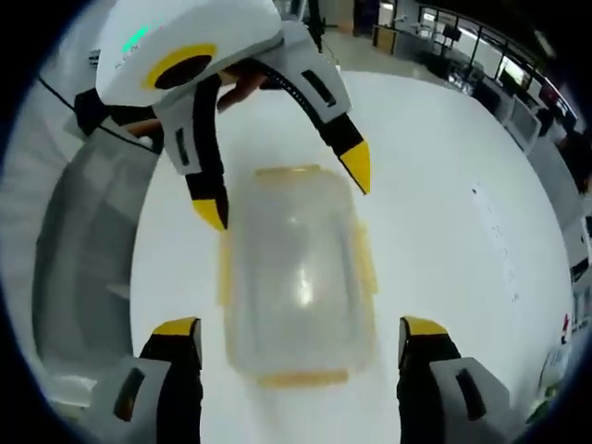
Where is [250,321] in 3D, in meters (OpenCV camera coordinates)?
(-0.052, 0.100, 0.188)

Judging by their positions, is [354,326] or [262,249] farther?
[262,249]

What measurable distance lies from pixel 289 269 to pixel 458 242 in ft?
0.774

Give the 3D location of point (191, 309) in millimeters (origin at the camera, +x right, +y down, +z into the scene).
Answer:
(-129, 98, 194)

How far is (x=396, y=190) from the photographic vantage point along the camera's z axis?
0.249 meters

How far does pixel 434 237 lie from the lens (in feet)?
0.706

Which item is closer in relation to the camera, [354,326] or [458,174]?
[354,326]

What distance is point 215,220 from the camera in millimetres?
156

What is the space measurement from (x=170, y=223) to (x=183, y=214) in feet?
0.085

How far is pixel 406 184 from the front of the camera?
0.830 ft

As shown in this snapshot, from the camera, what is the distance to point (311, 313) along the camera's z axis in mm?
189

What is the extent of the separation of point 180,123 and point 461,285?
33.5cm

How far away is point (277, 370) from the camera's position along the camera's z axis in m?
0.163

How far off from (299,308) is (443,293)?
0.582ft

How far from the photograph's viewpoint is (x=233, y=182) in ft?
0.883

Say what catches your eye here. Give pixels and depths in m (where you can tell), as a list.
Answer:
- grey chair (83, 259)
- container (296, 277): 0.207 m

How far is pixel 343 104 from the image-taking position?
0.311 ft

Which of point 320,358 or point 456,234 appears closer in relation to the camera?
point 320,358
